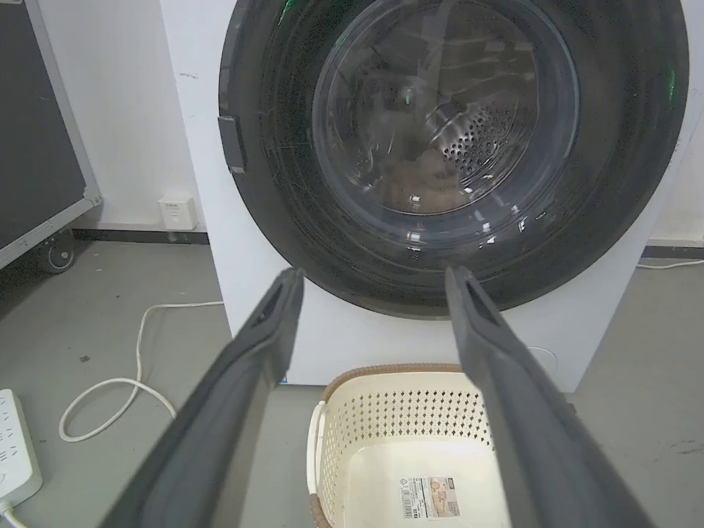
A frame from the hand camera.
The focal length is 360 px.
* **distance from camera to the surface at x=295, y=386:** 0.70 metres
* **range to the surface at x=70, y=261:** 1.11 metres
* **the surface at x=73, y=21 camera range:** 0.89 metres
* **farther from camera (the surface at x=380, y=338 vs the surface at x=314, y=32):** the surface at x=380, y=338
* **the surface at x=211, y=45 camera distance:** 0.38 metres
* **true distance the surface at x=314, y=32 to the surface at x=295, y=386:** 0.59 metres
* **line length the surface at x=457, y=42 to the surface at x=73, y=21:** 1.03 metres
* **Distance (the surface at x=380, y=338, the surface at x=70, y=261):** 1.04 metres
